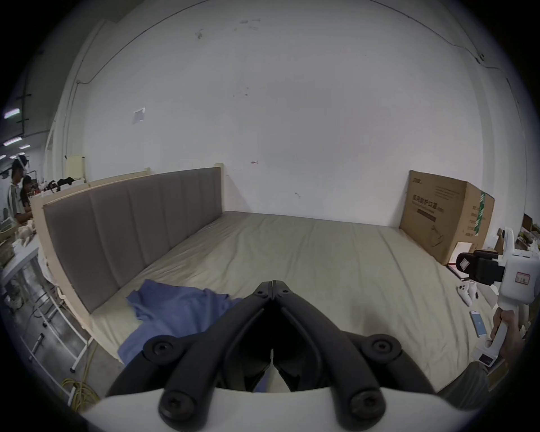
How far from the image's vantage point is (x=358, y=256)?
2.210ft

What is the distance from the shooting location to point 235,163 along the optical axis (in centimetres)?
116.0

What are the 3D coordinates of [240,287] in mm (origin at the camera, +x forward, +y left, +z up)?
(479, 98, -230)

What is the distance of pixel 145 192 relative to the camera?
495mm

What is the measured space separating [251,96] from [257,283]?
122.6 cm

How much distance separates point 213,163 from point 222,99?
0.53 meters

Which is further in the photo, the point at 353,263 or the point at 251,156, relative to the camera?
the point at 251,156

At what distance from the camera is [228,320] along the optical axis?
0.07 metres

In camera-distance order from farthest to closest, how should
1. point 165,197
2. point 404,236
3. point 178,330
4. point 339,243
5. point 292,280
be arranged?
point 404,236
point 339,243
point 165,197
point 292,280
point 178,330

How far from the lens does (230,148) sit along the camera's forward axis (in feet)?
3.70

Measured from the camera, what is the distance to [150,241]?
1.743 feet

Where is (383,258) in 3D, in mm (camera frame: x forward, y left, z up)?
(646, -560, -205)

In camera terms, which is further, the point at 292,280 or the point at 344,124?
the point at 344,124

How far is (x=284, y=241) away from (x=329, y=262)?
0.26 metres

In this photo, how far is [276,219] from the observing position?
3.645 ft

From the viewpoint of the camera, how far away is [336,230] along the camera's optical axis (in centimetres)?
97.6

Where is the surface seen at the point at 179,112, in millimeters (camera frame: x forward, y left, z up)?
(1077, 808, 923)

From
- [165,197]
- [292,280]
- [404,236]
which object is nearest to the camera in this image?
[292,280]

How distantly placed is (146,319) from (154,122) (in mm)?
1682

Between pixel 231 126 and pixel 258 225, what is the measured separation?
0.78 m

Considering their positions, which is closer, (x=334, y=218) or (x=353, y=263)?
(x=353, y=263)

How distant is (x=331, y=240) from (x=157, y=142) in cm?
170.7

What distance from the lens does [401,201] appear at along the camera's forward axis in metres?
1.02
